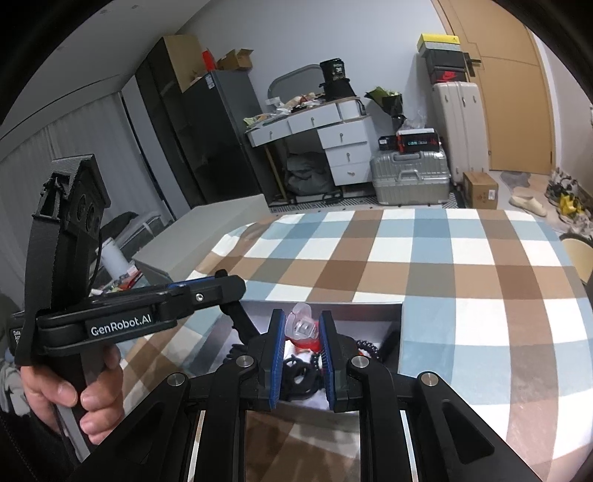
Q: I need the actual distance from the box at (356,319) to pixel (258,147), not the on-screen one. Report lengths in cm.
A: 203.8
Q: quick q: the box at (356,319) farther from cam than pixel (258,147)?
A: No.
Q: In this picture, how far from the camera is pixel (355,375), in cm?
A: 7.4
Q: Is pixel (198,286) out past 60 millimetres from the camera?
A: Yes.
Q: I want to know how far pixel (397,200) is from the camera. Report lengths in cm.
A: 129.8
